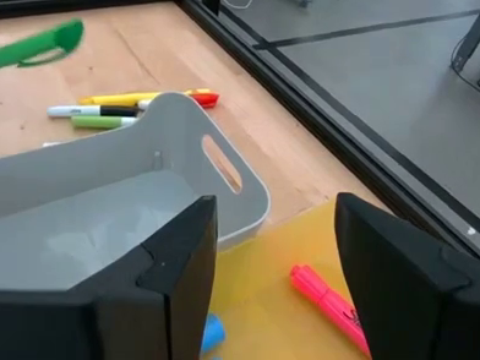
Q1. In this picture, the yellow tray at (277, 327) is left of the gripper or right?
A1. Right

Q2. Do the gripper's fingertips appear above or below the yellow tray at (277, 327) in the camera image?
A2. Above

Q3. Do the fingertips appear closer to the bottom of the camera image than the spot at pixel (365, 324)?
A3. No

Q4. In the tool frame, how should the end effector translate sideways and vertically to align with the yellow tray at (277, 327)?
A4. Right by 1.8 cm / down by 15.3 cm

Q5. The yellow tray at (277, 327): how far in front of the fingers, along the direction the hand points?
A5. 10.8 cm

